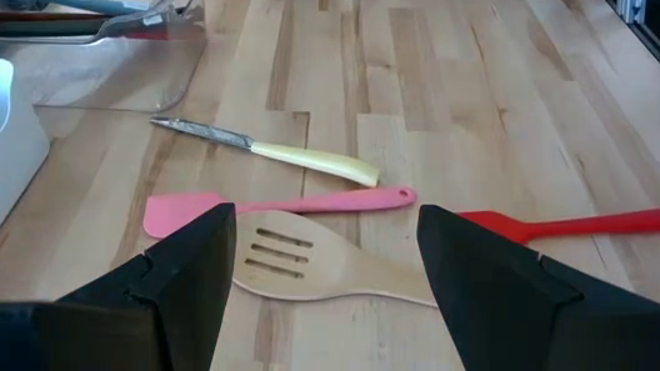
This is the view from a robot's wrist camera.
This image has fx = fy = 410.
left/right distance from the fingertips to the pink spatula at (263, 207)
Tell me briefly. Close to 3.3 cm to the left.
Camera frame question: should the TCP go up or down to point at the wooden slotted spatula at (314, 265)? Tell me briefly. Needs to go down.
How far is the cream-handled knife at (263, 149) from the end effector fingertips? Answer in a sentence. The cream-handled knife at (263, 149) is 23.9 cm away.
gripper to the red spatula at (589, 225): go left or go right? Answer in a sentence. For the red spatula at (589, 225), it's right.
Robot self-check: advance 21 cm in gripper direction; still short of the red spatula at (589, 225)? Reply YES or NO. NO
